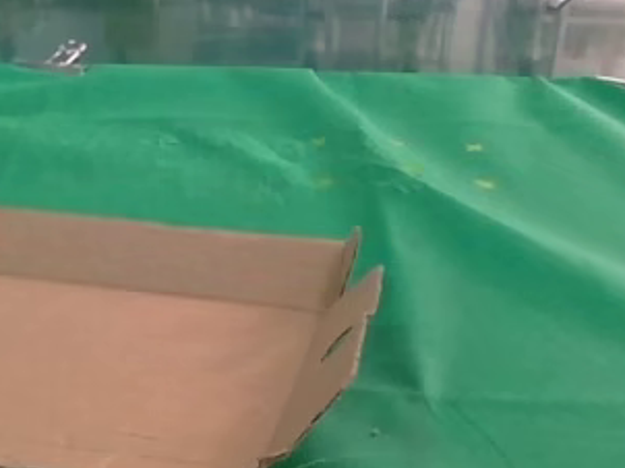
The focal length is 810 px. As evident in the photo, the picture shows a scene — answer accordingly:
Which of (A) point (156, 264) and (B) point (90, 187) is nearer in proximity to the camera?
(A) point (156, 264)

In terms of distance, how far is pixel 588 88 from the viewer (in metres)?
0.68

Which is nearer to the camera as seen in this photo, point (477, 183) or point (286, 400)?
point (286, 400)

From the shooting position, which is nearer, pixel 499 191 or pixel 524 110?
pixel 499 191

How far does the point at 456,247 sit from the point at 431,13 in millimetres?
2924

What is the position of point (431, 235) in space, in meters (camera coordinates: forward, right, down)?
(0.479, 0.069, 0.001)

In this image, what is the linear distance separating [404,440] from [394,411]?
0.057 feet

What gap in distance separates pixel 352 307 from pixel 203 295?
0.307 ft

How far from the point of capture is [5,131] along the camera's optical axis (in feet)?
1.95

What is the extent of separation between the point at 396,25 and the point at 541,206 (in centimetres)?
269.9

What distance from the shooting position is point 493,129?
0.61m

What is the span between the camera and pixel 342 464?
32.1cm

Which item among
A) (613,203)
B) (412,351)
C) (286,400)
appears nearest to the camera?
(286,400)

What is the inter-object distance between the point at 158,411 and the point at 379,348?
0.377ft

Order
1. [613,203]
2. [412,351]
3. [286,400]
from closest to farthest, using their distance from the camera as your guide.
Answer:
[286,400] < [412,351] < [613,203]

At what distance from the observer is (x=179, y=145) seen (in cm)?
58.2

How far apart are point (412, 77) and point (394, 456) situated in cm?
44.7

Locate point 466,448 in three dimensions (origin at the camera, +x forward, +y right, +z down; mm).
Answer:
(333, 63, 88)

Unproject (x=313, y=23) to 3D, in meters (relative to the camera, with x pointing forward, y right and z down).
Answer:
(3.115, 0.000, -0.795)

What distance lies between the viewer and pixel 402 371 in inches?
14.71

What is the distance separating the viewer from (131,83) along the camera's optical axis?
684mm

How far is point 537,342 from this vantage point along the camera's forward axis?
15.53 inches

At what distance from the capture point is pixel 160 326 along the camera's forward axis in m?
0.39
